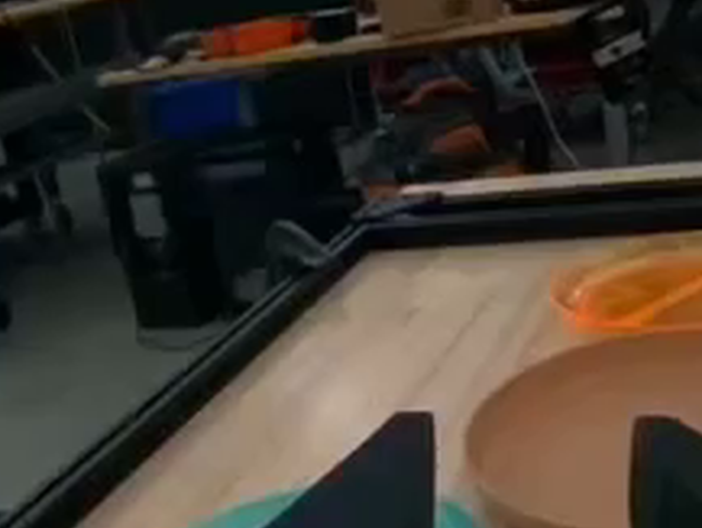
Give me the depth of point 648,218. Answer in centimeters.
In camera coordinates, point 648,218 has a depth of 77.1 cm.
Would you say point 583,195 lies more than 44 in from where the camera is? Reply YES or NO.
NO
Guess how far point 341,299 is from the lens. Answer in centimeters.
From the viewpoint of this photo, point 341,299 is 76.3 cm away.
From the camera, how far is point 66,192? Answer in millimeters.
The distance from the camera to point 66,192 is 5293 mm.
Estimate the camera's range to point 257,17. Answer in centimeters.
The estimated depth of point 257,17 from the camera is 388.5 cm.
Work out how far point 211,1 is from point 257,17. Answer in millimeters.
Point 211,1 and point 257,17 are 204 mm apart.
